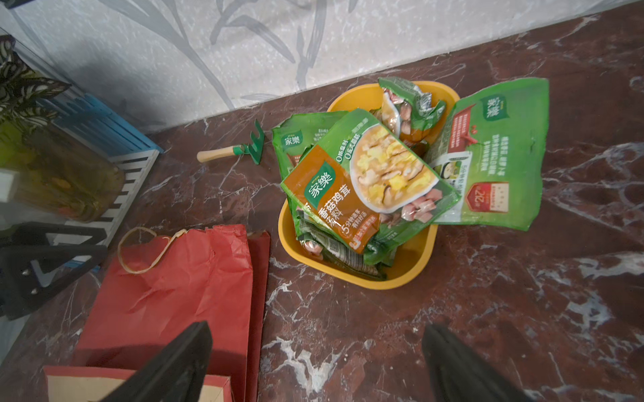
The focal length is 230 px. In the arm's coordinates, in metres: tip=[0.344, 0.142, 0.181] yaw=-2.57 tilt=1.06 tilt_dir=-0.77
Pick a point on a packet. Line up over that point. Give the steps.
Packet: at (486, 154)
Spot straight below the gripper: (378, 344)
Error right in the image ≈ 0.118 m
Error up in the image ≈ 0.125 m
Image right, in the arm's axes = (cos(yaw), sin(yaw)) = (cos(-2.57), sin(-2.57)) = (-0.841, -0.541)
Image up, in the arm's axes = (-sin(yaw), cos(yaw)) = (0.541, -0.841)
Move = error right · image right + error up · image up = 0.118 · (-0.841, -0.541) + 0.125 · (0.541, -0.841) = (-0.032, -0.169) m
Goal = tip + move = (0.344, 0.142) + (-0.032, -0.169) = (0.312, -0.027) m
Length of the move = √((-0.032)² + (-0.169)²) = 0.172 m
Lined up already (within 0.02 m)? 0.172 ≥ 0.02, so no
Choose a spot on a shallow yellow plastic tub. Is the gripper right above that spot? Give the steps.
Shallow yellow plastic tub: at (363, 96)
Spot straight below the gripper: (378, 344)
Error right in the image ≈ 0.027 m, after correcting for the viewing angle (in raw pixels, the point is left of the landing spot)
Error up in the image ≈ 0.284 m
Image right, in the arm's axes = (cos(yaw), sin(yaw)) = (cos(-2.57), sin(-2.57)) = (-0.841, -0.541)
Image up, in the arm's axes = (-sin(yaw), cos(yaw)) = (0.541, -0.841)
Move = error right · image right + error up · image up = 0.027 · (-0.841, -0.541) + 0.284 · (0.541, -0.841) = (0.131, -0.253) m
Goal = tip + move = (0.344, 0.142) + (0.131, -0.253) = (0.475, -0.111) m
Length of the move = √(0.131² + (-0.253)²) = 0.285 m
Lined up (within 0.02 m)? 0.285 ≥ 0.02, so no
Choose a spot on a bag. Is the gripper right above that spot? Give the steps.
Bag: at (198, 283)
Spot straight below the gripper: (378, 344)
Error right in the image ≈ -0.239 m
Error up in the image ≈ 0.069 m
Image right, in the arm's axes = (cos(yaw), sin(yaw)) = (cos(-2.57), sin(-2.57)) = (-0.841, -0.541)
Image up, in the arm's axes = (-sin(yaw), cos(yaw)) = (0.541, -0.841)
Move = error right · image right + error up · image up = -0.239 · (-0.841, -0.541) + 0.069 · (0.541, -0.841) = (0.238, 0.071) m
Goal = tip + move = (0.344, 0.142) + (0.238, 0.071) = (0.582, 0.213) m
Length of the move = √(0.238² + 0.071²) = 0.248 m
Lined up (within 0.02 m)? 0.248 ≥ 0.02, so no
